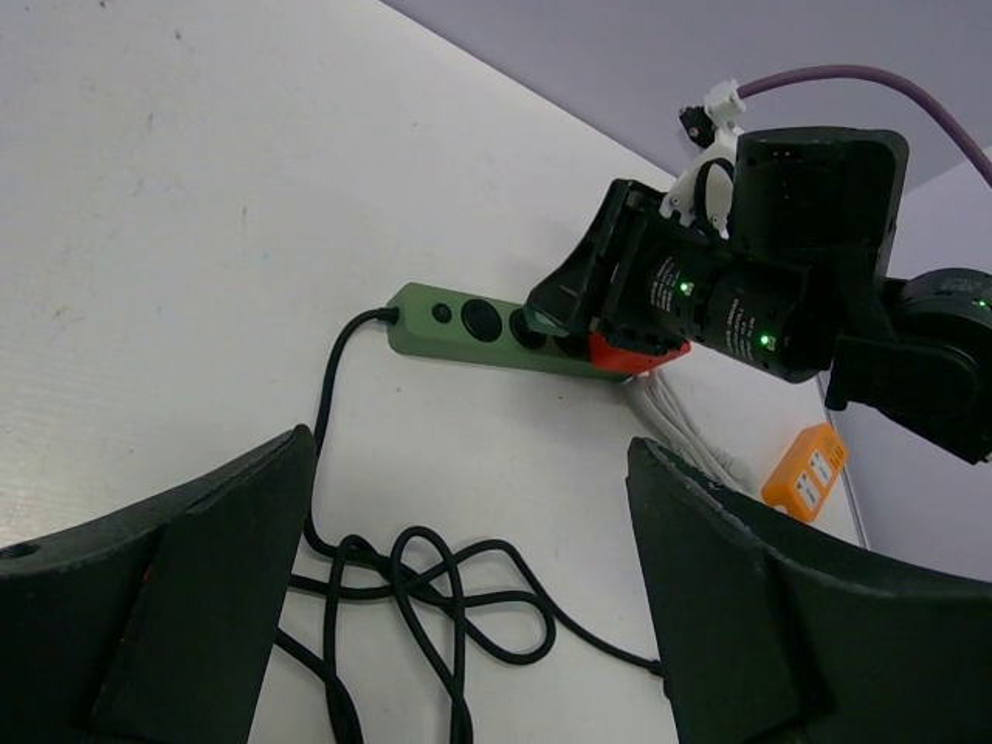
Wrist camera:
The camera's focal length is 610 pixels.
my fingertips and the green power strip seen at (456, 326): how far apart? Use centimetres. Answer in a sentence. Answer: Right now, the green power strip seen at (456, 326) is 30.6 cm from the gripper tips.
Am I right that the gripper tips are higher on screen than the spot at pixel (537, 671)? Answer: Yes.
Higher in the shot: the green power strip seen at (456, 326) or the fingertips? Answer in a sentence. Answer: In the shot, the green power strip seen at (456, 326) appears higher than the fingertips.
